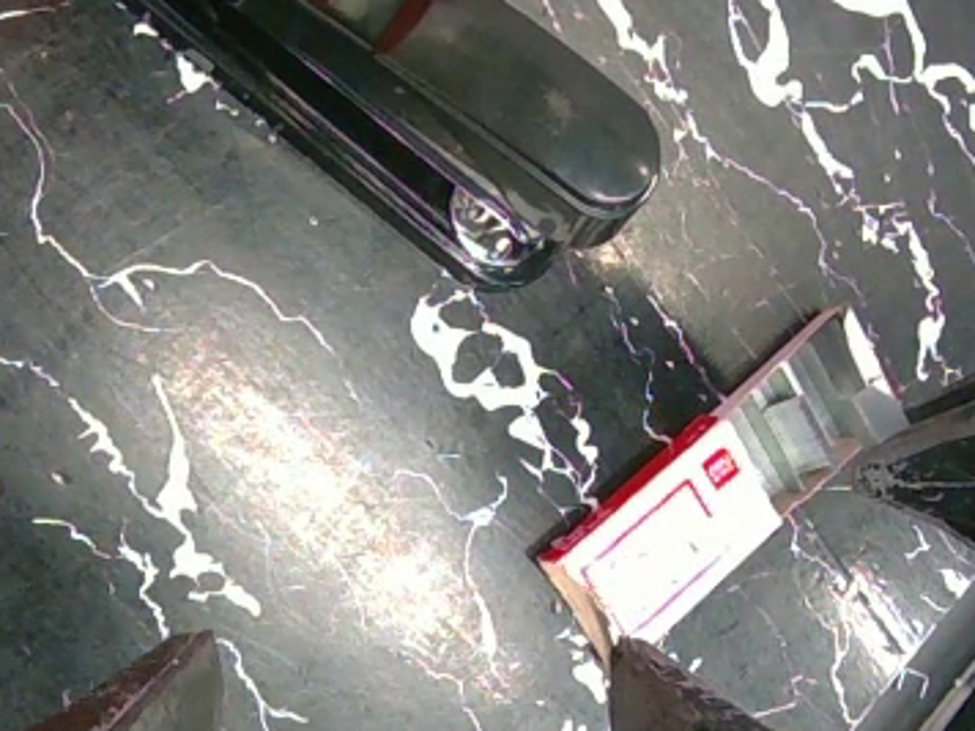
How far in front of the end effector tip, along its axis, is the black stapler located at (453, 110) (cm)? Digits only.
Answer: 12.0
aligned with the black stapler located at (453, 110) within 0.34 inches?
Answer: No
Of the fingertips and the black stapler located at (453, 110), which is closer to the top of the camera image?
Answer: The black stapler located at (453, 110)
